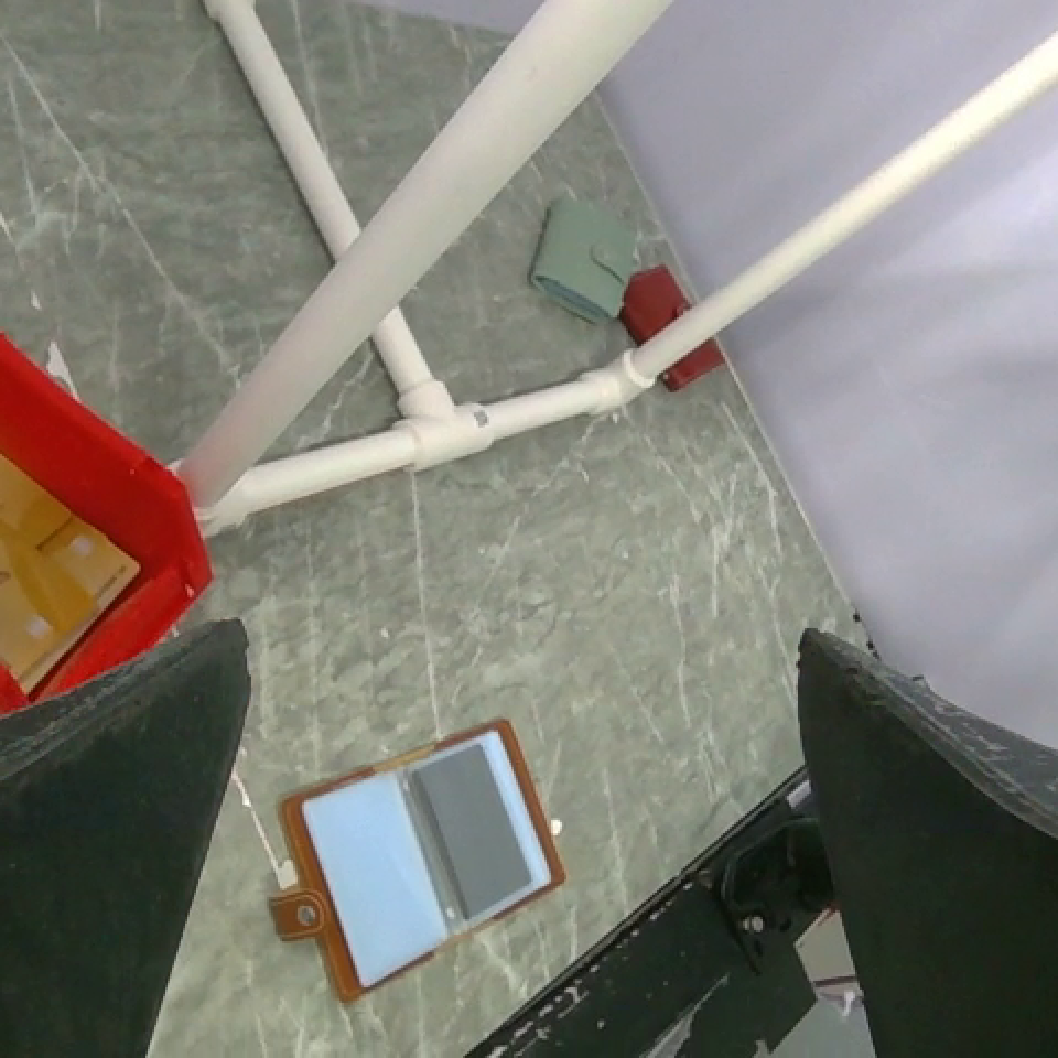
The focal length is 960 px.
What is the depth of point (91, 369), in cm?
50.6
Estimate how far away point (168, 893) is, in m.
0.121
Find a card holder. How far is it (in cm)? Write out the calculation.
Position in the image: (419, 843)
Edges: (371, 767), (438, 949)
Apparent size = √((438 − 371)² + (949 − 767)²) = 194 px
Physical size ≈ 10.2 cm
Depth = focal length × physical size ÷ apparent size = 960 × 10.2 ÷ 194 = 50.5 cm
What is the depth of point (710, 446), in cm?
84.9
